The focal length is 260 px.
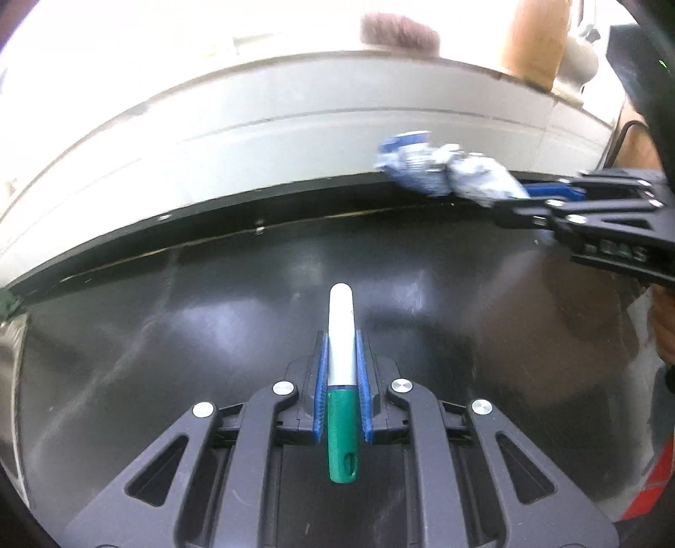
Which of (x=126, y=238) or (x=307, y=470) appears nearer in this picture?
(x=307, y=470)

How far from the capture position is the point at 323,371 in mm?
91

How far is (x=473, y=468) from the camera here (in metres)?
0.047

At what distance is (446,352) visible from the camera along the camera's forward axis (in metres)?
0.195

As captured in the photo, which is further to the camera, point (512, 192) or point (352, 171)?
point (352, 171)

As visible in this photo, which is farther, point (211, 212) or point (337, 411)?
point (211, 212)

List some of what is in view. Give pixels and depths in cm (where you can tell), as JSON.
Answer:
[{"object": "black countertop", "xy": [169, 337], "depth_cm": 20.1}, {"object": "white-and-green marker", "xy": [341, 380], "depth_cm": 10.2}, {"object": "crumpled wrapper", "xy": [447, 173]}]

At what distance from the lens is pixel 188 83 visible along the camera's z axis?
0.428 ft

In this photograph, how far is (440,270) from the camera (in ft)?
0.796

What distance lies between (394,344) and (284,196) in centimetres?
16.4

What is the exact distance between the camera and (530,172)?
10.06 inches

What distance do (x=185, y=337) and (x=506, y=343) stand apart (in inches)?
11.57

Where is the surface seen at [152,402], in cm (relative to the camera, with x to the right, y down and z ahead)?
(-16.5, 11.3, 16.4)

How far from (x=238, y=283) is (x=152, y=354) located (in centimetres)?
11.4

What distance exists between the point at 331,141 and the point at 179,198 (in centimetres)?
15.6

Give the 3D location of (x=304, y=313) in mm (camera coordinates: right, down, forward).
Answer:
(-29, 33, 217)

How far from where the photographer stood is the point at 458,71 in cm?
15.4

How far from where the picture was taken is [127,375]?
0.573 ft
